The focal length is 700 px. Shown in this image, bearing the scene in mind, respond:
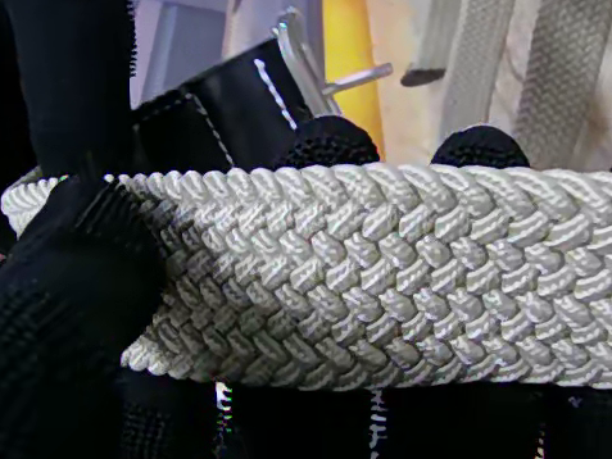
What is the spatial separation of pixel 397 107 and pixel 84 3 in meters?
0.57

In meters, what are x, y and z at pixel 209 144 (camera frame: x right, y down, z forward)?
(-0.022, -0.019, 0.159)

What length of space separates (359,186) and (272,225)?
13 mm

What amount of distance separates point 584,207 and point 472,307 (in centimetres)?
1.9

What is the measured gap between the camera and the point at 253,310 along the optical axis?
10.0 centimetres

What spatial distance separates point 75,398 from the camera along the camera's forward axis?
0.227 feet

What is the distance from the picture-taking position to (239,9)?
0.82m

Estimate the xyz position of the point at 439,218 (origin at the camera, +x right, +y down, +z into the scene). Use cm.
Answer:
(1.8, -0.1, 9.6)

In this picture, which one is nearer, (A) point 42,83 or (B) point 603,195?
(B) point 603,195

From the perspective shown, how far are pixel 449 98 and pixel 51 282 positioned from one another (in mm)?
399

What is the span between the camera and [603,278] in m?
0.09

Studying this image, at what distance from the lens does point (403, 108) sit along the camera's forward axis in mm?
663

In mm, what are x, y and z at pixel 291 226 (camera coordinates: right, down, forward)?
(-2, 0, 99)

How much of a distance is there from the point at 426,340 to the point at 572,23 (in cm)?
26.5

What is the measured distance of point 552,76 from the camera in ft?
1.07

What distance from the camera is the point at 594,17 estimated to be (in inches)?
12.55

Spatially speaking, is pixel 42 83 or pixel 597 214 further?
pixel 42 83

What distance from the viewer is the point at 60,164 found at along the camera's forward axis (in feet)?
0.45

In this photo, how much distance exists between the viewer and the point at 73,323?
0.07 metres
